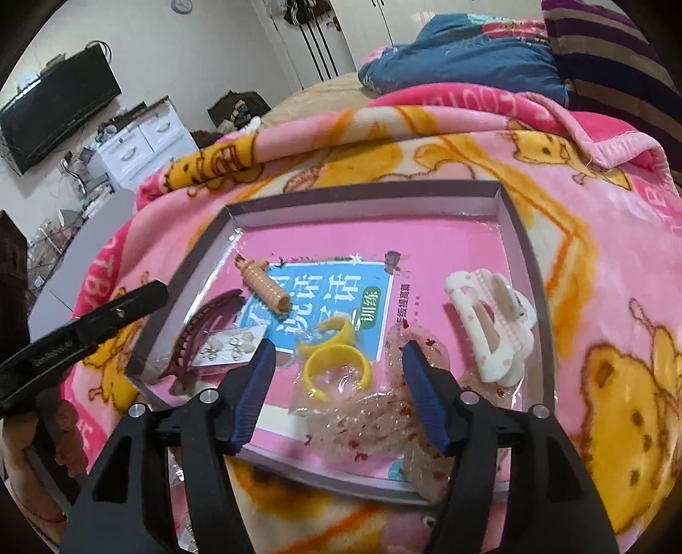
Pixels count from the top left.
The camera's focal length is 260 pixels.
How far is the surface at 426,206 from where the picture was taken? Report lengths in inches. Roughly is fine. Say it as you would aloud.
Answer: Nine inches.
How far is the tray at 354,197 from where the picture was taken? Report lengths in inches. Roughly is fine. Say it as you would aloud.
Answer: Ten inches.
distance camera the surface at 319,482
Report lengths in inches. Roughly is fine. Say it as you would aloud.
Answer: Four inches.
